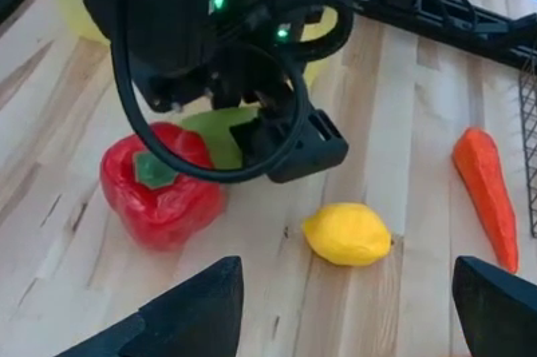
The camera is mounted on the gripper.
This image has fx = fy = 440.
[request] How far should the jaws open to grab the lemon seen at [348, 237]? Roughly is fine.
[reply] 66 mm
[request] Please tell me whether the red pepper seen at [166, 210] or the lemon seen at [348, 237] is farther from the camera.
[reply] the lemon
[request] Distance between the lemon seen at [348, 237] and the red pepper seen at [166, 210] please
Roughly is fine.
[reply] 131 mm
